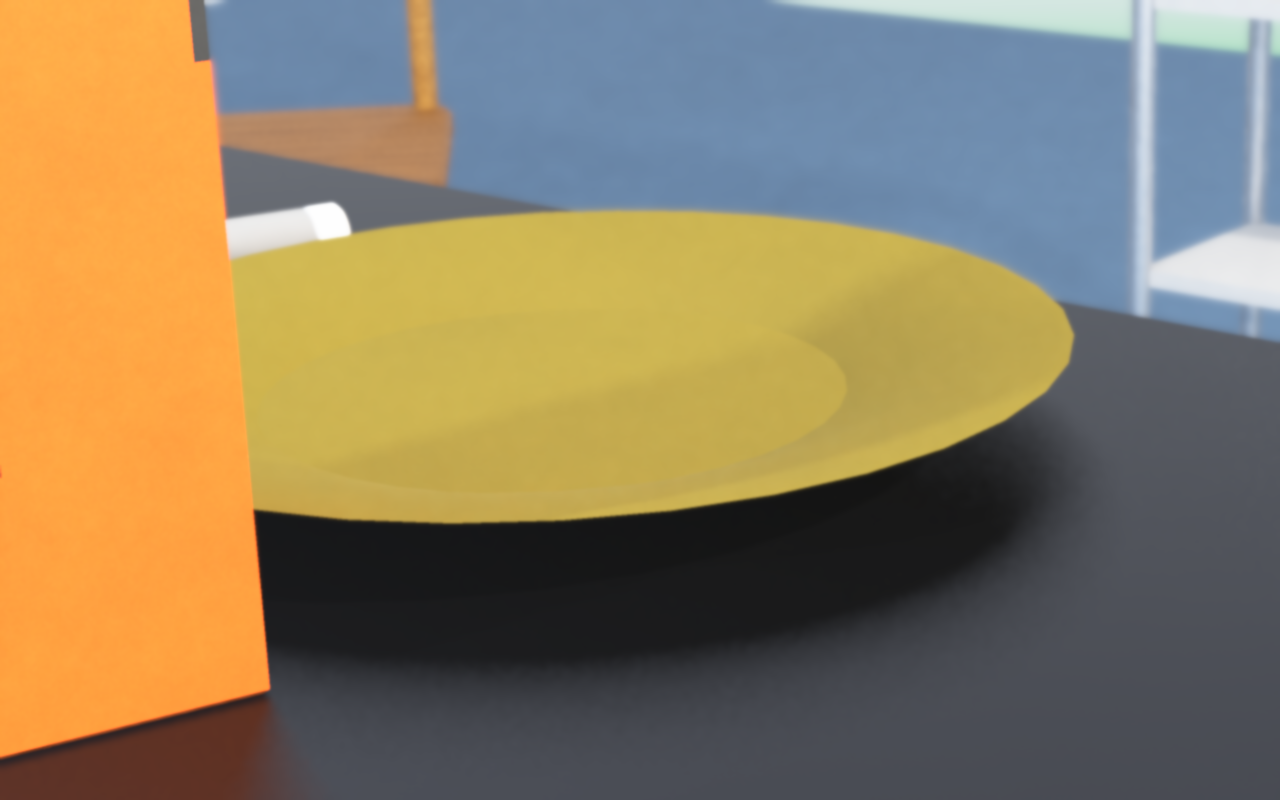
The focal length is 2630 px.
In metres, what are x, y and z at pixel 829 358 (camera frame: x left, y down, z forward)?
(-0.040, -0.009, 0.554)

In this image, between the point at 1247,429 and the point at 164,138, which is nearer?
the point at 164,138

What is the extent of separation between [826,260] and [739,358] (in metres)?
0.05

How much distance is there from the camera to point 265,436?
521 millimetres

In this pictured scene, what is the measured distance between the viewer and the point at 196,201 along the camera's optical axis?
0.39 metres

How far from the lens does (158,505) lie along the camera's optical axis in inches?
15.56

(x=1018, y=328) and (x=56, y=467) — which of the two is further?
(x=1018, y=328)

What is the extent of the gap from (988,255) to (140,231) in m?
3.67

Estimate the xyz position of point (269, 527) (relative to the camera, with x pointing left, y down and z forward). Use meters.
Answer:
(0.068, 0.023, 0.483)

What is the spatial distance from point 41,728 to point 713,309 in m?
0.23

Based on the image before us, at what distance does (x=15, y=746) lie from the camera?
394mm

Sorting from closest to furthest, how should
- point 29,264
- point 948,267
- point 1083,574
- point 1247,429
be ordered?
1. point 29,264
2. point 1083,574
3. point 1247,429
4. point 948,267

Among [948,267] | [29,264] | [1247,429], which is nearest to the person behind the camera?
[29,264]

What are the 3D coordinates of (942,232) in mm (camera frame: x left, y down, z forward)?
(-476, -264, 4134)

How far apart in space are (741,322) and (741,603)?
0.15 meters

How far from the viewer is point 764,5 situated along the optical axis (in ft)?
20.31

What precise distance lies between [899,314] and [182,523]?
0.683 ft

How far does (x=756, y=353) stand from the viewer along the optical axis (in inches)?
22.03

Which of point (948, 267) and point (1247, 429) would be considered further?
point (948, 267)

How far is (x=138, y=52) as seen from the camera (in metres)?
0.38

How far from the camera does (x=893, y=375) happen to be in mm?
529

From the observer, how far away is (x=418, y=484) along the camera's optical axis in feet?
1.61

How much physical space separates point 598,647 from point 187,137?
107 millimetres
